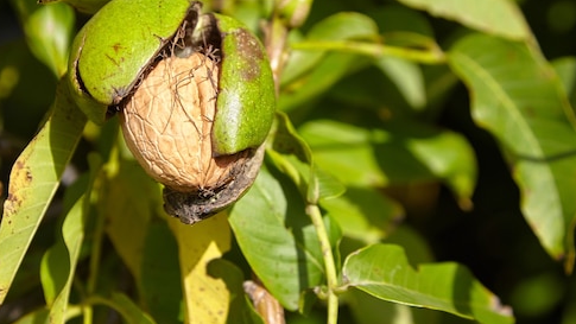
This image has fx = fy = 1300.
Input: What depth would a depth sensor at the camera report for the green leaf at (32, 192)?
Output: about 30.2 centimeters
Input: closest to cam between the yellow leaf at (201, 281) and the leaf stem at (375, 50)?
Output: the yellow leaf
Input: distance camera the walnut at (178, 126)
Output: about 28.9 centimeters
